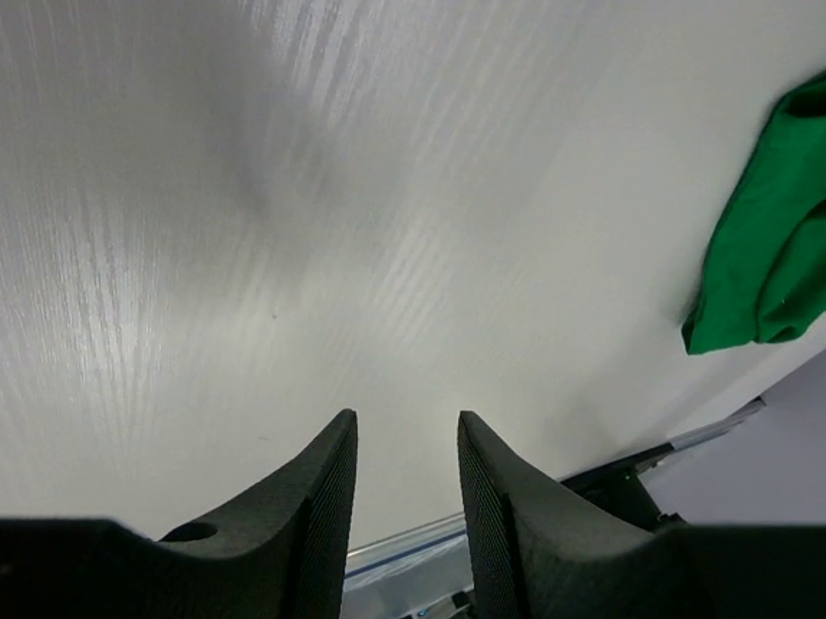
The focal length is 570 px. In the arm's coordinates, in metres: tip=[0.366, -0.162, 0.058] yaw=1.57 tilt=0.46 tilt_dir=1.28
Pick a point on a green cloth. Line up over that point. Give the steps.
Green cloth: at (792, 257)
Going straight down, the gripper lands at: (342, 295)
Offset right in the image ≈ 0.208 m
Offset up in the image ≈ -0.060 m (measured in the arm's xy plane; from this camera angle, the point appears above the landing spot)
Image right, in the arm's axes = (cos(yaw), sin(yaw)) = (cos(1.57), sin(1.57)) = (0.001, 1.000)
Image up, in the arm's axes = (-sin(yaw), cos(yaw)) = (-1.000, 0.001)
Move = offset right · image right + offset up · image up = 0.208 · (0.001, 1.000) + (-0.060) · (-1.000, 0.001) = (0.060, 0.208) m
Target = tip + move = (0.366, -0.162) + (0.060, 0.208) = (0.426, 0.046) m
Length of the move = √(0.060² + 0.208²) = 0.216 m
Lined up before the move (within 0.02 m)? 0.216 ≥ 0.02, so no
